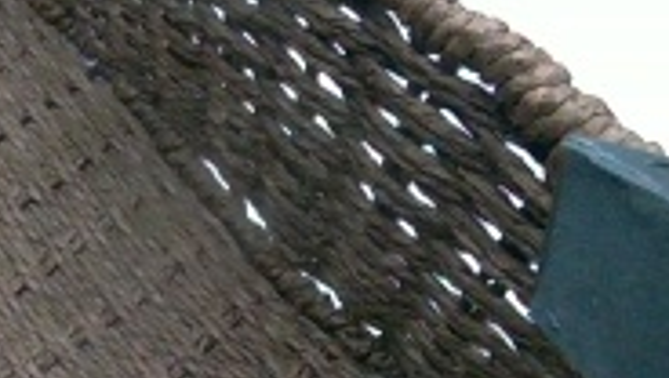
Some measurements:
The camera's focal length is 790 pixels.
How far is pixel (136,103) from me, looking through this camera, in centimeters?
26.2 cm
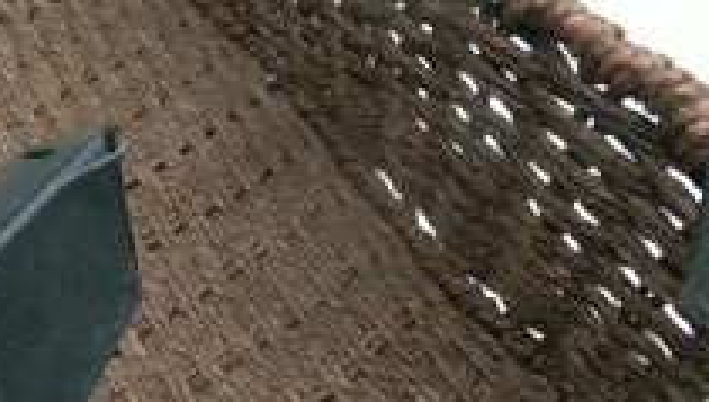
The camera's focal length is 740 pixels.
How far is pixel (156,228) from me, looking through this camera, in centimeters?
24.6 cm
